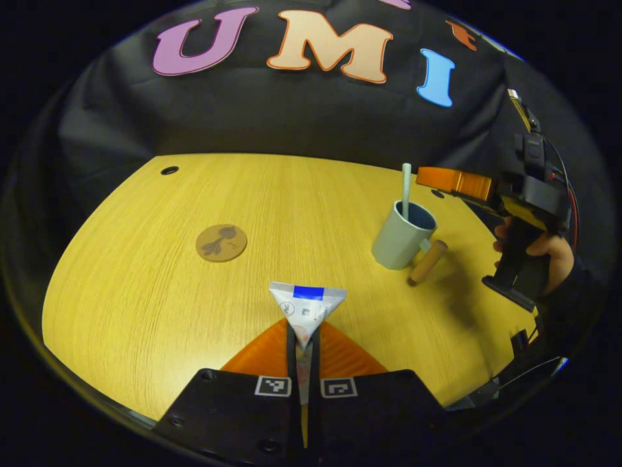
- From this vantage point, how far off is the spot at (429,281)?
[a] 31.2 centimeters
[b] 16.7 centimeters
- a
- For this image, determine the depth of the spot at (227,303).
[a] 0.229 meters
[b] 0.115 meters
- a
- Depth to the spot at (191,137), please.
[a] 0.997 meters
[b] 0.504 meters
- b
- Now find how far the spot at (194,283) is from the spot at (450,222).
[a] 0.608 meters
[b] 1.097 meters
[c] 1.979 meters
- a
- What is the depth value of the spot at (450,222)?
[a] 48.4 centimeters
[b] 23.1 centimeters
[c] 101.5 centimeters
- a
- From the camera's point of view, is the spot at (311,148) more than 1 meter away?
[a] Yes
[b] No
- b
